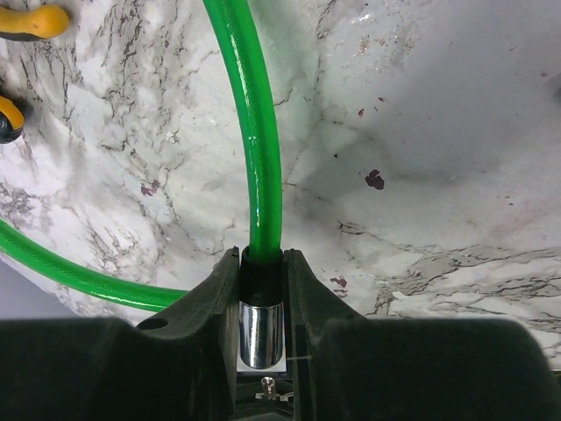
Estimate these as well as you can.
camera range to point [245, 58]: 10 cm
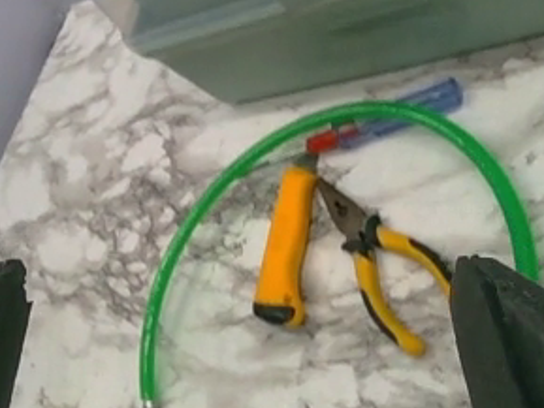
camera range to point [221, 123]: 66 cm
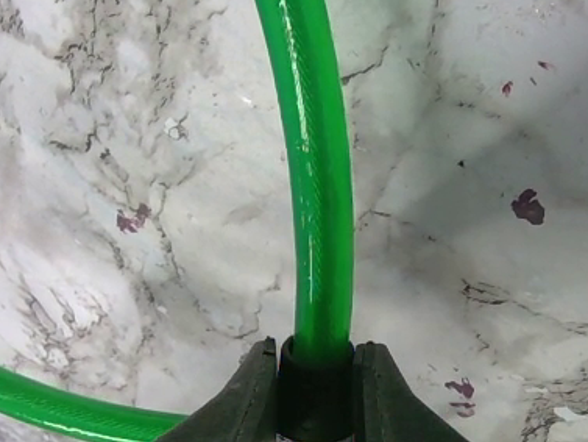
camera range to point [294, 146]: 11 cm
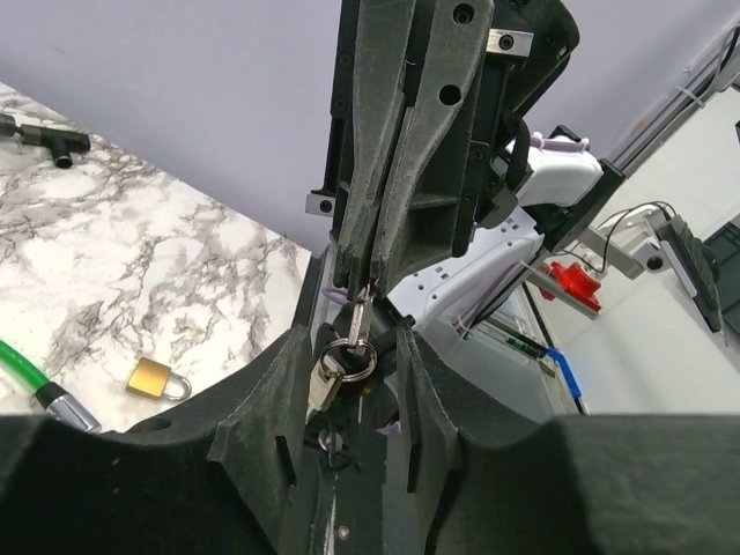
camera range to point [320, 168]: 73 cm
